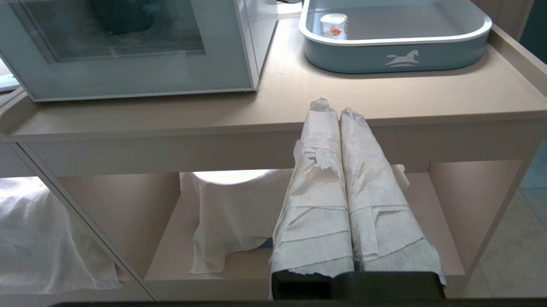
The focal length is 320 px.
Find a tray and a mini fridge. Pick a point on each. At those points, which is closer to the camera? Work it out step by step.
Tray: pixel (418, 27), depth ≈ 69.1 cm
Mini fridge: pixel (118, 31), depth ≈ 44.8 cm
Comparison: 44.8 < 69.1
Closer: mini fridge
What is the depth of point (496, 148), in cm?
49.7
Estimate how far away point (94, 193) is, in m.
0.65
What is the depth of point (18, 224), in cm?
79.3
